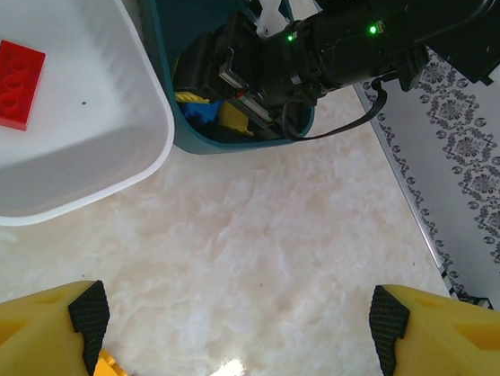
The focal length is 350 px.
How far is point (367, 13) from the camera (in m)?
0.212
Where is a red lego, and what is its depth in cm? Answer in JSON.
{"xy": [12, 85], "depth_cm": 27.2}
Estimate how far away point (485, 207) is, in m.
0.523
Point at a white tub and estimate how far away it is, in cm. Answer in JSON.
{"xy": [139, 78], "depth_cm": 29.8}
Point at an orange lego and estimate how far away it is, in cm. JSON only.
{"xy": [109, 369], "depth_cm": 25.6}
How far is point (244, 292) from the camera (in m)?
0.360
